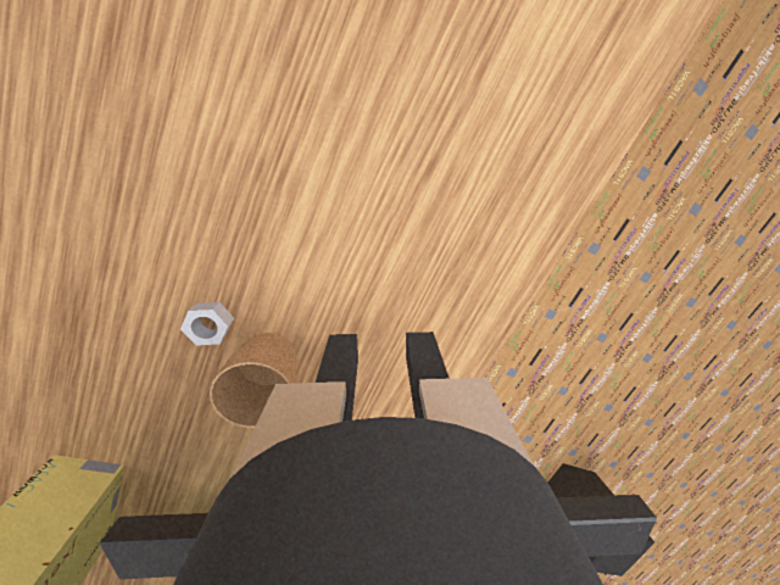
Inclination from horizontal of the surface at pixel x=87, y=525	89°
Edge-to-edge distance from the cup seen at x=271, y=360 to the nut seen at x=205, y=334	1 centimeter
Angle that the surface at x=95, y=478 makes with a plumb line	0°
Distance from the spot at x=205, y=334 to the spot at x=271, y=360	6 centimeters
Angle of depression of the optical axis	68°
